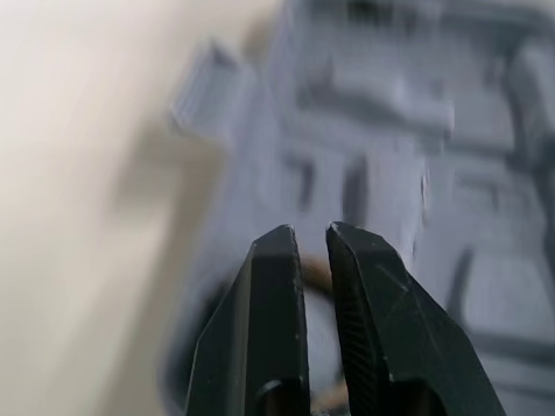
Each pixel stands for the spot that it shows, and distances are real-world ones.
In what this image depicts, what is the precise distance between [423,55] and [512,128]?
0.177ft

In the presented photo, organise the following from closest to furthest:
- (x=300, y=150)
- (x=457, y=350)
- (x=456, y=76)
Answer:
1. (x=457, y=350)
2. (x=300, y=150)
3. (x=456, y=76)

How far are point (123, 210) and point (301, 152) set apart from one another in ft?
0.204

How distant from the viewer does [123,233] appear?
0.464 feet

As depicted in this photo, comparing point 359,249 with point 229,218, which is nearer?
point 359,249

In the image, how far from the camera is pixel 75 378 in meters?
0.116

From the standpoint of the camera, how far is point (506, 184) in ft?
0.510

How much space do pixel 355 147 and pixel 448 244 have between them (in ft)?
0.150

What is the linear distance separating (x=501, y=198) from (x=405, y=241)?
4.2 cm

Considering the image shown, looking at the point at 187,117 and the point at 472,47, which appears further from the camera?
the point at 472,47

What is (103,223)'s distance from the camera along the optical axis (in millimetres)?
144

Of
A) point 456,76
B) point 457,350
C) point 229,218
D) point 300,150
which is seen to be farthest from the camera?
point 456,76

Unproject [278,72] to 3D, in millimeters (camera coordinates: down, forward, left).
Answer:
(-53, 180, 0)

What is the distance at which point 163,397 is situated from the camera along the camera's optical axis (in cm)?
10.6

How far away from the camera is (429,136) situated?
0.166 metres

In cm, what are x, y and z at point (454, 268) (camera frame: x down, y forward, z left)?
(1.8, 13.5, -5.1)

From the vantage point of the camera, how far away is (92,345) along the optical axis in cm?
12.1

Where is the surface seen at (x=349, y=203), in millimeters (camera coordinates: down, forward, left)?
(-2, 146, -23)

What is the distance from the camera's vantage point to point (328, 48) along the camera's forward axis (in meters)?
0.204

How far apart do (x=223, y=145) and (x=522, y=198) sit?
0.100 metres

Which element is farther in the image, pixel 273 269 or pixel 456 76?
pixel 456 76

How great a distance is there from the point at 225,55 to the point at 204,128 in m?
0.034

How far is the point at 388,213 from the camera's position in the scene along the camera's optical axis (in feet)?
0.467
